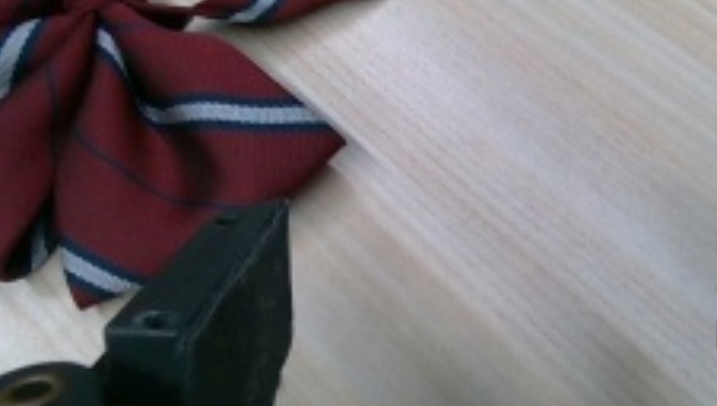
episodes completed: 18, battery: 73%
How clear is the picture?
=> It is rather soft and a little blurry, though evenly lit enough to make out the main things.
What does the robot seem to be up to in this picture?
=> It seems to be reaching toward a piece of striped fabric lying on a surface, perhaps to pick it up.
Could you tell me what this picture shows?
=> A dark red bow with navy and pale grey stripes lies on a light wood-grain surface, with a black gripper part in front of it at the lower left.
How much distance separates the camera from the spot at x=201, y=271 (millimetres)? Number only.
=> 78
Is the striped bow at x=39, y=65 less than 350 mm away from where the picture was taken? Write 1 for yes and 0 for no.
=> 1
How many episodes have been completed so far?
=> 18 episodes
